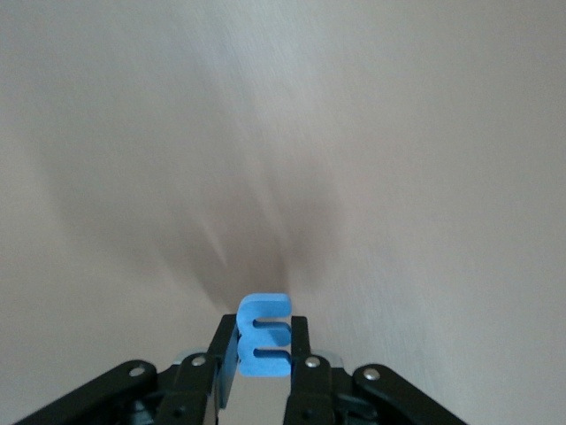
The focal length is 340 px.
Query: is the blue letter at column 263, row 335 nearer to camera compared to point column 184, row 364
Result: No
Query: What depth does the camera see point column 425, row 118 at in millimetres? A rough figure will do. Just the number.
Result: 166
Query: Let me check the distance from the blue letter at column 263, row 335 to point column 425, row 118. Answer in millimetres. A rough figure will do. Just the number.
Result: 126
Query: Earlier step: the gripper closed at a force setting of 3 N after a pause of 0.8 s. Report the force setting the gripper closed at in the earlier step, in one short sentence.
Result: The gripper closed at a force setting of 3 N.
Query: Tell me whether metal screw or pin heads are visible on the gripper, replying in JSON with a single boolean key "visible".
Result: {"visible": true}
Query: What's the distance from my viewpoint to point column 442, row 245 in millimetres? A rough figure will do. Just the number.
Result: 176
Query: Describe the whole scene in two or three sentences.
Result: A black gripper with two fingers reaches in from the bottom of the view, holding a flat blue piece with a curvy shape like a letter E or M between its tips. Behind it is a plain, pale greyish-beige surface with soft shadows spreading above the gripper. No other separate objects stand out.
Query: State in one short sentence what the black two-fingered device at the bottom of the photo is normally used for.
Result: It is normally used for grasping and holding objects so they can be moved.
